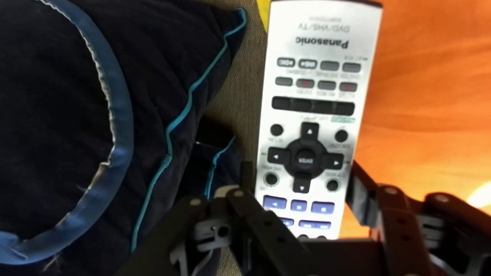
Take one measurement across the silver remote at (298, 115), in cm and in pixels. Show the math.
Actual size ≈ 4.6 cm
Edges: (260, 112), (361, 121)
Size in the image = √((361 - 260)² + (121 - 112)²) = 101 px
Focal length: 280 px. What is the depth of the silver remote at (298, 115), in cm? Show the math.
Distance = focal length × actual size / size in the image = 280 × 4.6 / 101 = 12.8 cm
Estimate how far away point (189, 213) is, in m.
0.11
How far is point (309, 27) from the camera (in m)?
0.12
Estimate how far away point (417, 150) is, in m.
0.18
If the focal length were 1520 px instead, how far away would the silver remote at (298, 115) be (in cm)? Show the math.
Distance = focal length × actual size / size in the image = 1520 × 4.6 / 101 = 69.2 cm
